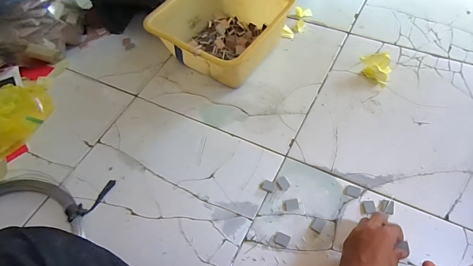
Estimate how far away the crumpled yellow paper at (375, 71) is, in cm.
68.7
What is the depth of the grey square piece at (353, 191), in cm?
56.9
